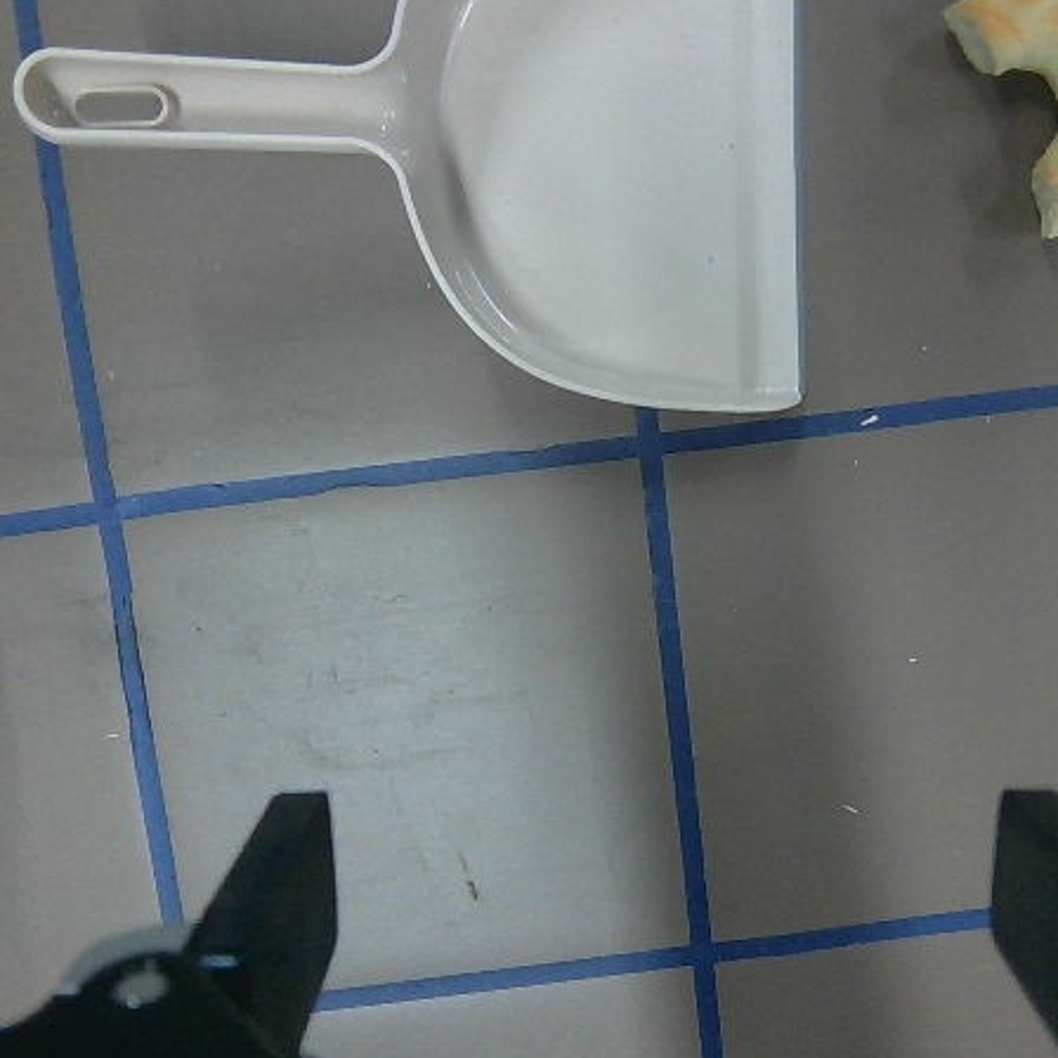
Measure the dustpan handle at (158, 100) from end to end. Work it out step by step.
Real size ≈ 12.9 cm
Opposite edges: (14, 94), (399, 111)
Size in pixels = √((399 - 14)² + (111 - 94)²) = 385 px
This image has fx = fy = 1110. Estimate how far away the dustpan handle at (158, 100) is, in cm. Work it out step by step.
Depth = focal length · real size / size in pixels = 1110 · 12.9 / 385 = 37.2 cm
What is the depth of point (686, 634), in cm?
49.4
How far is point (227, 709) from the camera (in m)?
0.49
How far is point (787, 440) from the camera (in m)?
0.49
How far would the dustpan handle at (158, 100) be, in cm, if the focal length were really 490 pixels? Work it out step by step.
Depth = focal length · real size / size in pixels = 490 · 12.9 / 385 = 16.4 cm
